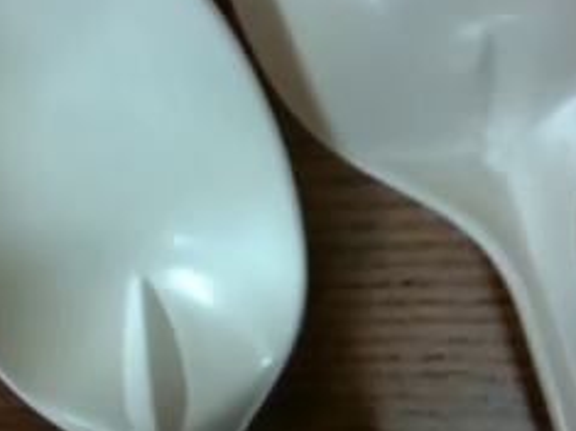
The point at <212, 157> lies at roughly 7.9cm from the camera.
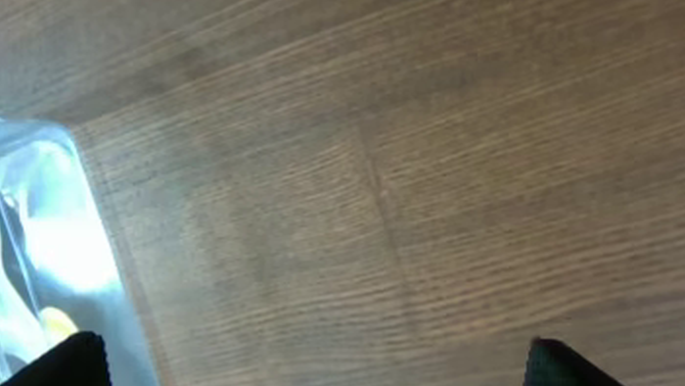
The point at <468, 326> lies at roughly 27.6cm from the camera.
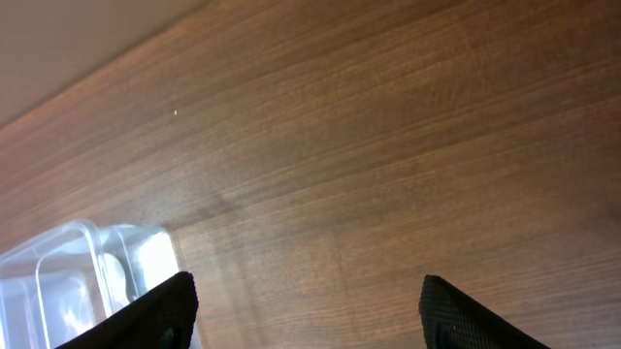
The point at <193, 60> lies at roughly 35.5cm from the camera.
